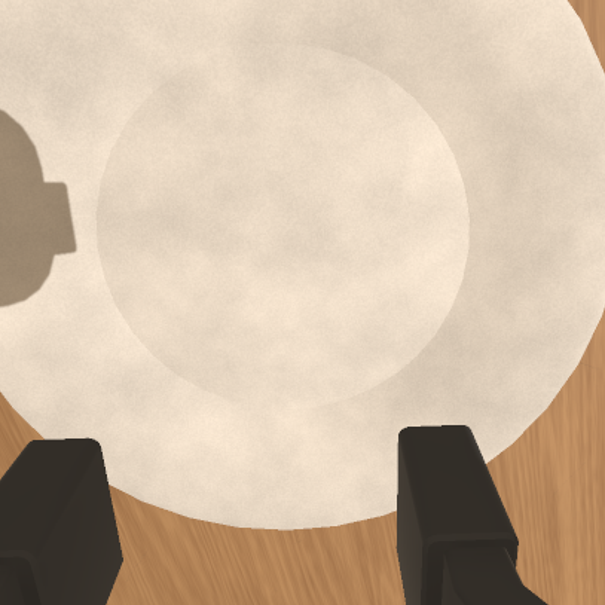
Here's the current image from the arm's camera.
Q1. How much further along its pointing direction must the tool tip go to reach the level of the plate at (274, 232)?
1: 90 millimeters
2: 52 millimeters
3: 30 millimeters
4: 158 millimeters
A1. 4

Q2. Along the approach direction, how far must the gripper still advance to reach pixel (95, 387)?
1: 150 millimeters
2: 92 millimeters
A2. 1

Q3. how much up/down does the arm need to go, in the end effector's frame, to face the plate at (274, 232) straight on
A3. up: 3 millimeters

